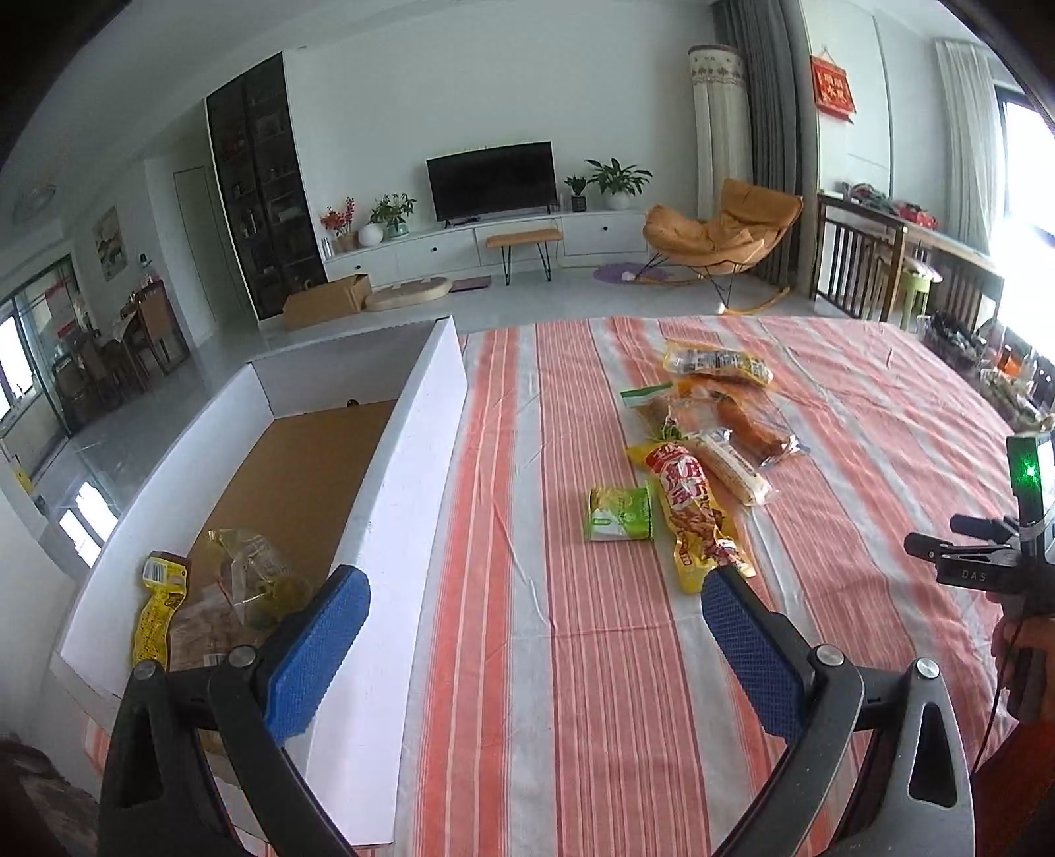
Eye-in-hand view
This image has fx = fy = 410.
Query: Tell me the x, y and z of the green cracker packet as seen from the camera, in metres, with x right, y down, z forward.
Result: [0.070, 0.047, 0.313]
